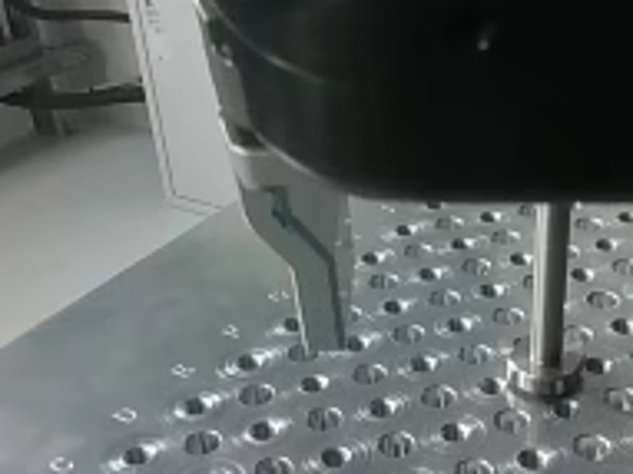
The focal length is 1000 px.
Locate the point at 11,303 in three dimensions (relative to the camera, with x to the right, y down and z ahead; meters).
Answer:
(-0.468, 0.104, 1.641)

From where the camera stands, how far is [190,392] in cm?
25.5

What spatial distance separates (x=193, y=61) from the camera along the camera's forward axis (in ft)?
5.518

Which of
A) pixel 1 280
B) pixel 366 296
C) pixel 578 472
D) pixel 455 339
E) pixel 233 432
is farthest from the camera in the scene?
pixel 1 280

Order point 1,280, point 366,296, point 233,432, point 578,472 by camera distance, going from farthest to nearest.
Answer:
1. point 1,280
2. point 366,296
3. point 233,432
4. point 578,472

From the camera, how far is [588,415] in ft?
0.768

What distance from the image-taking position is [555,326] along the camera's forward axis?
238mm

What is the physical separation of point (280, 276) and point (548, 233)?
0.328ft

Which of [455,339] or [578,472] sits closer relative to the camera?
[578,472]

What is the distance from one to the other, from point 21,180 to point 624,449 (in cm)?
191.8

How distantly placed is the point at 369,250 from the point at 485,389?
7.7 cm

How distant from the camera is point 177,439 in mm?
240

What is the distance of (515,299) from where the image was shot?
28.1 cm

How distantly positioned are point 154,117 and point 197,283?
1531 millimetres

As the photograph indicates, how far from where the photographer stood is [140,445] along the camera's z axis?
0.239 m

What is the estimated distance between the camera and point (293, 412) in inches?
9.64

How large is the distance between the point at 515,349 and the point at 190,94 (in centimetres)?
150.8

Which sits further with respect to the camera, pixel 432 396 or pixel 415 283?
pixel 415 283

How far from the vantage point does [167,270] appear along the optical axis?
309mm

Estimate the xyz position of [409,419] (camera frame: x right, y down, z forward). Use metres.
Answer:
(0.022, 0.044, 0.239)

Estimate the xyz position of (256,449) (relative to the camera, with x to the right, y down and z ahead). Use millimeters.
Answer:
(-14, 49, 235)

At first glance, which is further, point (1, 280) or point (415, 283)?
point (1, 280)
